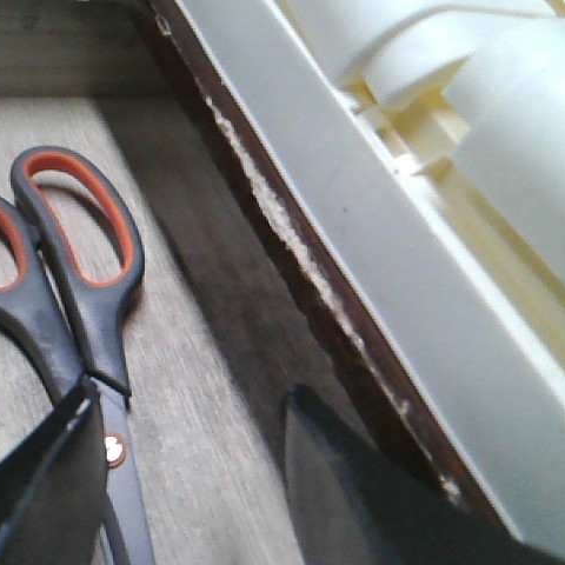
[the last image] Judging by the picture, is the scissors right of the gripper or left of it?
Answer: Left
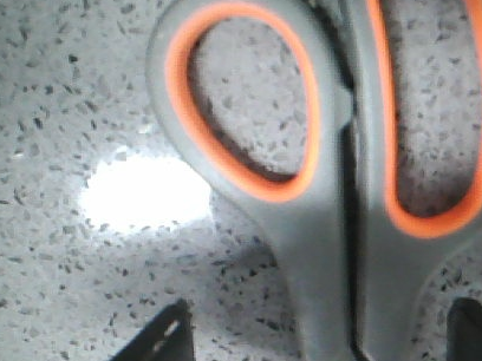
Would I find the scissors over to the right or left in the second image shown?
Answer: Right
